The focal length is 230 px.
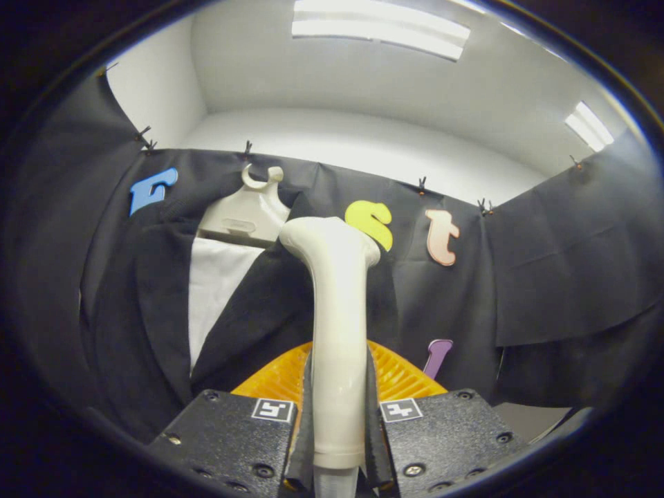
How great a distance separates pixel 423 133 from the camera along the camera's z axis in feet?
5.461

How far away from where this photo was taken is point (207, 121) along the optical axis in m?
1.678

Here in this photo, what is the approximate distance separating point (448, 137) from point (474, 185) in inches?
27.00

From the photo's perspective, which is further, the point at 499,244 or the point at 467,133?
the point at 467,133

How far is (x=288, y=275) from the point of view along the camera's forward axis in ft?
0.736

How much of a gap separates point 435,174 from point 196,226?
1.588 metres

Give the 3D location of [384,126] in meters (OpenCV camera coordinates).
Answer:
(0.446, -1.242, 1.674)

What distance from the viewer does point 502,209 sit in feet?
2.790

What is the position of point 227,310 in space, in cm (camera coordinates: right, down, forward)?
(-9.8, 6.5, 18.8)

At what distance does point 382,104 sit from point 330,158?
2.946ft

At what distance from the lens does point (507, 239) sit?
0.800 meters

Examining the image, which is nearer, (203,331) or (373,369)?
(373,369)

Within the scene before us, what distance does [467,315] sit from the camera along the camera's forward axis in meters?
0.795

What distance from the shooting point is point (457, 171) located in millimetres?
1468

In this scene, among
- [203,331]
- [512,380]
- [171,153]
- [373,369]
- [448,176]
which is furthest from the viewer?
[448,176]

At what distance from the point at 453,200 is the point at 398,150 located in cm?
79.8

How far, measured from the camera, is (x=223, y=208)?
282 millimetres

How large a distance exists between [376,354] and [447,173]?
1725 mm

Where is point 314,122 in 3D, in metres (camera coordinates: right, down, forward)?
(-0.164, -1.244, 1.659)

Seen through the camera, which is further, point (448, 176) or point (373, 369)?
point (448, 176)

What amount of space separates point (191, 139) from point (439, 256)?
7.316ft

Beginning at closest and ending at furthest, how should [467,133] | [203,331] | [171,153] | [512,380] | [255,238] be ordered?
[203,331]
[255,238]
[512,380]
[171,153]
[467,133]

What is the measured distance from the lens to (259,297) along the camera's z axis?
0.669ft
